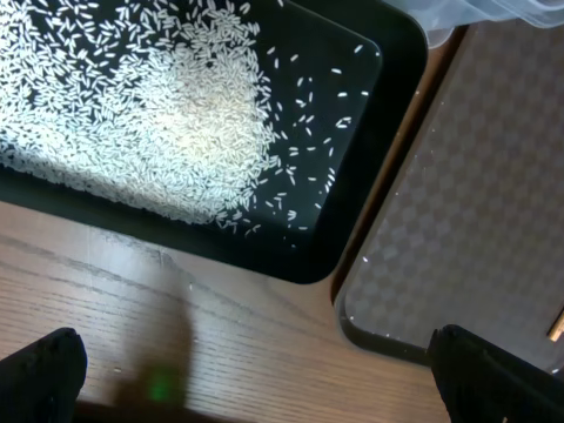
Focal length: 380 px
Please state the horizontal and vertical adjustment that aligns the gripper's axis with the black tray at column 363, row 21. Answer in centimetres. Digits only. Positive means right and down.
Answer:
[7.2, -7.5]
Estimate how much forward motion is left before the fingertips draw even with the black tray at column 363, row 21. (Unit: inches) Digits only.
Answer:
8.3
